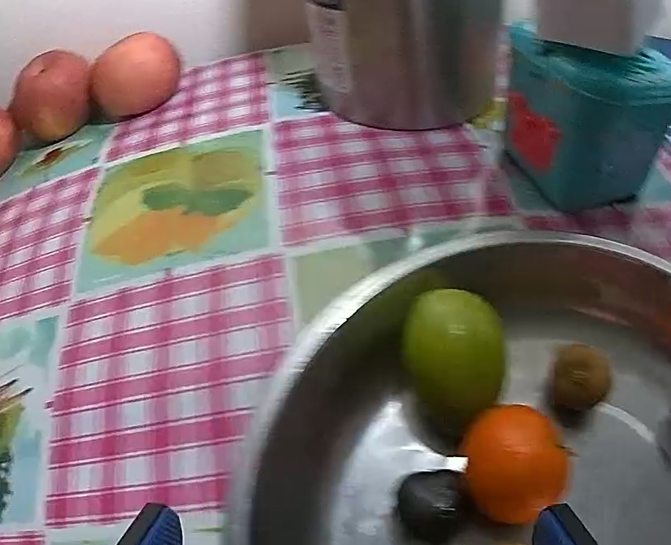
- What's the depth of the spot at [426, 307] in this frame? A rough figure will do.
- Approx. 18 centimeters
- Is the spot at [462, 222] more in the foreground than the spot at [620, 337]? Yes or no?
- No
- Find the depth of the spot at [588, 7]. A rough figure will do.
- Approx. 17 centimeters
